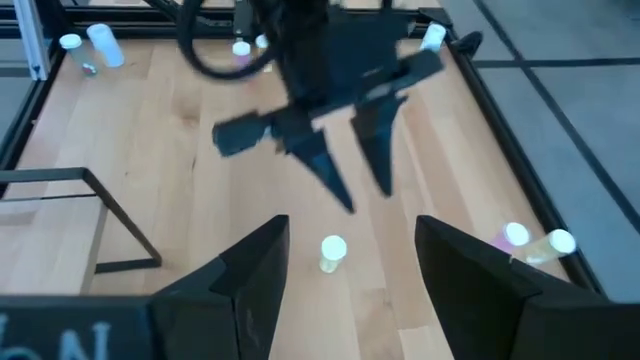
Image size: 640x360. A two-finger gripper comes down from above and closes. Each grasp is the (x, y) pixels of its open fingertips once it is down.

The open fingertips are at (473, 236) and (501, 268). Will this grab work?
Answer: No

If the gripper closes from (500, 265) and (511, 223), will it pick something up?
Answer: Yes

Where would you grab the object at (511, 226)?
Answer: [[489, 226], [517, 259]]

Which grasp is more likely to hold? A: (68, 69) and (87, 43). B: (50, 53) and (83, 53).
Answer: A

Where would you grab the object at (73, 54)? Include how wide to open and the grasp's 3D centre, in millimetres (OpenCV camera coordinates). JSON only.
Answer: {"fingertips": [[67, 63], [91, 48]], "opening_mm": 45, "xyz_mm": [-388, -196, 514]}

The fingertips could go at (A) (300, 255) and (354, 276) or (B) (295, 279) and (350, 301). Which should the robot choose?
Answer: A

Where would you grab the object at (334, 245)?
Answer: [[311, 249], [350, 264]]

